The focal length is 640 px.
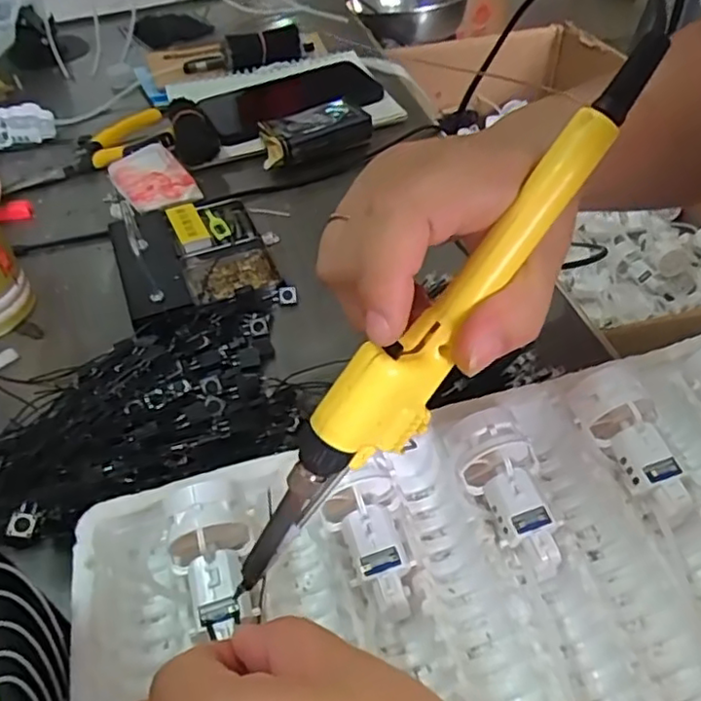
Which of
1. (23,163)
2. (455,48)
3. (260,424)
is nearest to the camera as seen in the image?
(260,424)

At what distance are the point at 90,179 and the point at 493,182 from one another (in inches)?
17.65

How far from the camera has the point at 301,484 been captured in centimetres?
22.9

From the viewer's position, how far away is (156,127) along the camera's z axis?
1.964 feet

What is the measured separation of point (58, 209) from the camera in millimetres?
521

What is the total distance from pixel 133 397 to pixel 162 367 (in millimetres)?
22

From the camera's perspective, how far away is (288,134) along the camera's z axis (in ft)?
1.73

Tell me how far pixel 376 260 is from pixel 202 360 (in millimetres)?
208

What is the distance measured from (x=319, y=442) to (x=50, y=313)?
0.978ft

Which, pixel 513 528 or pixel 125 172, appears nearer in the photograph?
pixel 513 528

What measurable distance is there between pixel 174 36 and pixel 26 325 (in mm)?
508

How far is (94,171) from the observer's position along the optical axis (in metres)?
0.56

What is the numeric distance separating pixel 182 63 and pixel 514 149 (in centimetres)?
55.6

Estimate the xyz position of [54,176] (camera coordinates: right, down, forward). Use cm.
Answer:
(-25.7, -15.1, 54.8)

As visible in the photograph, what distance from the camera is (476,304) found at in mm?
225

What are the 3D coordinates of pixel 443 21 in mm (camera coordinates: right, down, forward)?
(254, -898, 1709)

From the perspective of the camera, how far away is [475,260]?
226mm

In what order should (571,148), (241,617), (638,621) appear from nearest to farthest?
1. (571,148)
2. (241,617)
3. (638,621)

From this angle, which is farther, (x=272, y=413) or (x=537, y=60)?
(x=537, y=60)

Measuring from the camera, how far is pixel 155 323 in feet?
1.31

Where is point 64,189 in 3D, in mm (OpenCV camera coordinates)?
(-245, -138, 543)

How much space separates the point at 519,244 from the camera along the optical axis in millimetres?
222

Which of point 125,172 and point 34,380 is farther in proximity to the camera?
point 125,172
